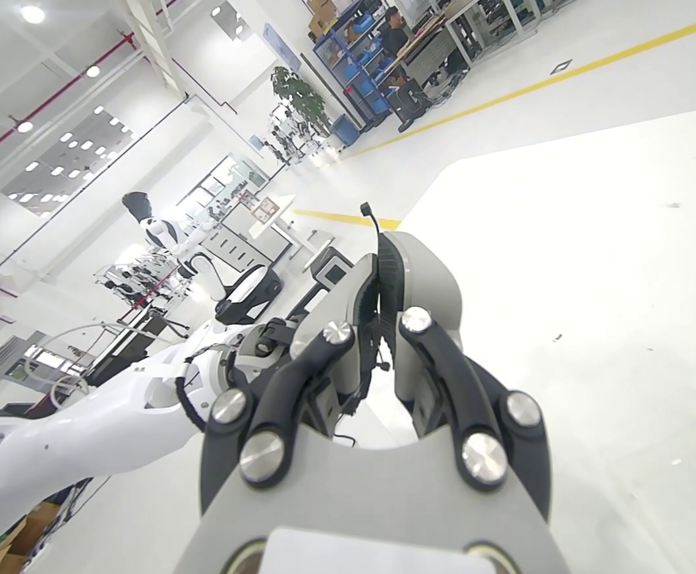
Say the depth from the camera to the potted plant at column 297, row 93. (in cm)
Approximately 479.7 cm
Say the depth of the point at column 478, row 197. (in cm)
Approximately 57.1 cm
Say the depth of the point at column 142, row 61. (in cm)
Approximately 590.4 cm
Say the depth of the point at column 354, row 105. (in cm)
Approximately 451.7 cm
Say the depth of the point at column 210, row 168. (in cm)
Approximately 618.7 cm
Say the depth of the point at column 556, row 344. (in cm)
Approximately 31.4 cm
